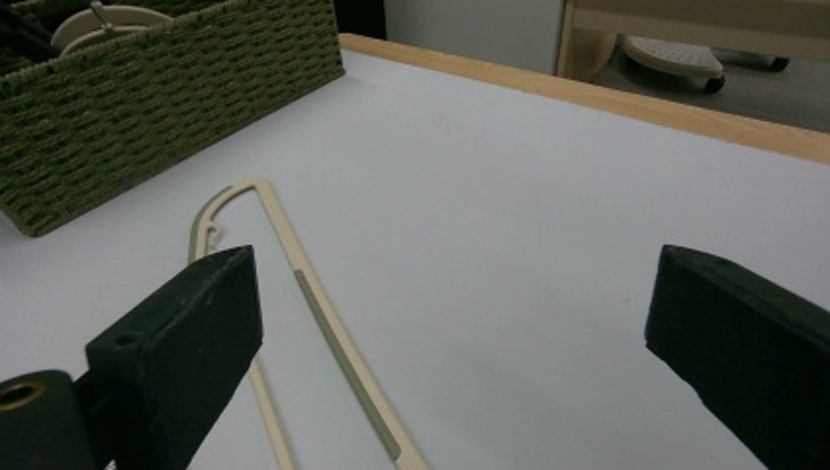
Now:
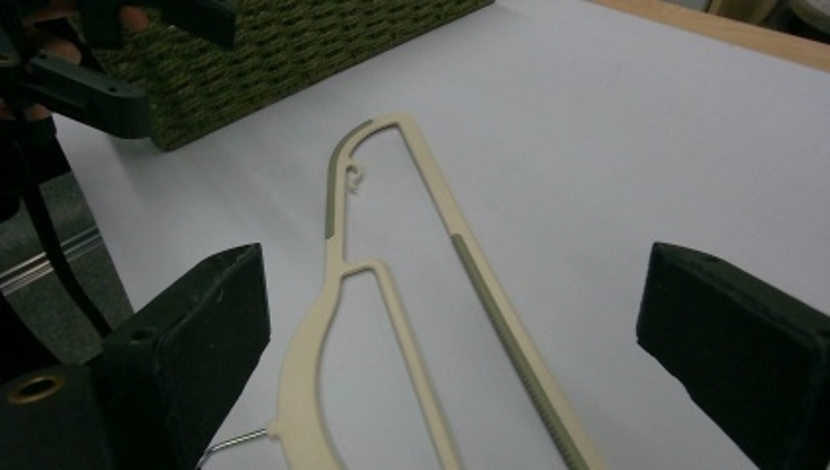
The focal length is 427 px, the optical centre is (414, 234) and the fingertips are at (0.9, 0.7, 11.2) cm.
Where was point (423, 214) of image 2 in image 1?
[273, 258]
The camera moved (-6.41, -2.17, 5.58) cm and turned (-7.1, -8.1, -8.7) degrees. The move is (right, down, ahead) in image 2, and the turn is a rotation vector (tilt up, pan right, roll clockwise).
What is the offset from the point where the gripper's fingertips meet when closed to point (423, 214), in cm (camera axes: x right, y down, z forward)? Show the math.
In image 1: (273, 258)
Lens distortion: small
With the camera's turn undone = (273, 258) rotated by (7.1, 8.1, 8.7) degrees = (339, 189)
Disparity in x = 339 - 423 = -84 px
Pixels from centre = 339 - 414 = -75 px
Depth = (focal length · move right - pixels from centre · move ahead) / disparity = (427 · (-6.41) - (-75) · 5.58) / (-84) = (-2737.07 - (-418.5)) / (-84) = -2318.57 / (-84) = 27.6 cm
Right of the camera = (x - centre x) · depth / focal length = (423 - 414) · 27.6 / 427 = 0.6 cm
Down from the camera = (y - centre y) · depth / focal length = (214 - 234) · 27.6 / 427 = -1.3 cm
From the fingertips = (right, down, depth) - fingertips = (0.6, -1.3, 27.6) - (0.9, 0.7, 11.2) = (-0.3, -2.0, 16.4) cm
Would the fingertips close on that exact spot? no
